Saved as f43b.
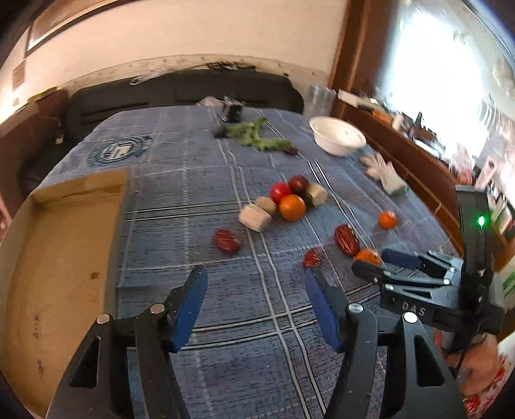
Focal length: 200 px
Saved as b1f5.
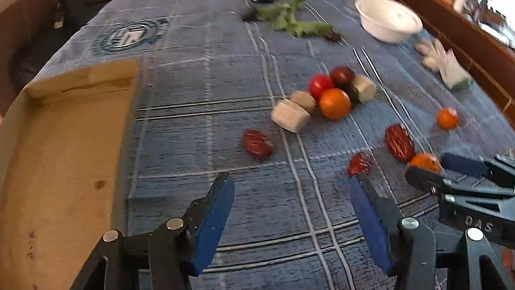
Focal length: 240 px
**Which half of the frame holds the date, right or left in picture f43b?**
right

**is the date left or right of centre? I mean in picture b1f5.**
right

